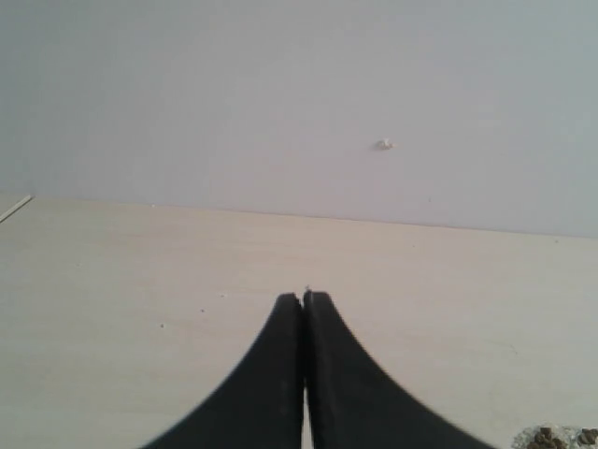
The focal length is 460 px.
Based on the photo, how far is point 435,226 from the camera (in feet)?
2.369

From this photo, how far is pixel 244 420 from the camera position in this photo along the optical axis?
0.214 feet

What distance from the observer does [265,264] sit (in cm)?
57.6

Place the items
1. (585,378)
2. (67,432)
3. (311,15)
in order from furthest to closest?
(311,15) → (585,378) → (67,432)

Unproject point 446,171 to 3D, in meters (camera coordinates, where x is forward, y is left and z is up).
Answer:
(0.684, -0.221, 0.048)

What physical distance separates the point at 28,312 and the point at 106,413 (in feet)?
0.549

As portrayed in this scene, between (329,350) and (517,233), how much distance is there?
721 millimetres

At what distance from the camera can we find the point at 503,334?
483mm

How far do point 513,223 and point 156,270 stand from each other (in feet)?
1.752

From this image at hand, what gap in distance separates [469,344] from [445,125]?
0.316 meters

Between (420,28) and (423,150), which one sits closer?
(420,28)

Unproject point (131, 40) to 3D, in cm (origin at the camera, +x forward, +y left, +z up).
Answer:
(61.0, 21.8, 21.4)

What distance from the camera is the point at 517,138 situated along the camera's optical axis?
2.161 ft

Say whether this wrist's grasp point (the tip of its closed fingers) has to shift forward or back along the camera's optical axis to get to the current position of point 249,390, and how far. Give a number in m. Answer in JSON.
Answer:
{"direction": "back", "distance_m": 0.045}

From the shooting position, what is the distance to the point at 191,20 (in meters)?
0.596

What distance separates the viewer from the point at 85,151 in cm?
68.3

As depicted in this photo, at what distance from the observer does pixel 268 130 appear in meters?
0.662

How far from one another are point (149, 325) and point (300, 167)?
327 millimetres

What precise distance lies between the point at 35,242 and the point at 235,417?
0.612 meters

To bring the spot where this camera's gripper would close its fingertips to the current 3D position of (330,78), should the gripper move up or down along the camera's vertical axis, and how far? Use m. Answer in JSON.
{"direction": "up", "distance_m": 0.202}

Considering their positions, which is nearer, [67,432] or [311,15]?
[67,432]

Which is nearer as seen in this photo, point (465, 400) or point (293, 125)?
point (465, 400)

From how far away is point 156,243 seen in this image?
606mm

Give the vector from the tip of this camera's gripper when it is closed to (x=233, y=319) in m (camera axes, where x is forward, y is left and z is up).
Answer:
(0.352, 0.067, -0.086)

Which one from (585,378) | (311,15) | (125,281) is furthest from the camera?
(311,15)

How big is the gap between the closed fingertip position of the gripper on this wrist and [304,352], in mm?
25

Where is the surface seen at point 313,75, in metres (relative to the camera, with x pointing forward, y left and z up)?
(0.625, -0.022, 0.174)
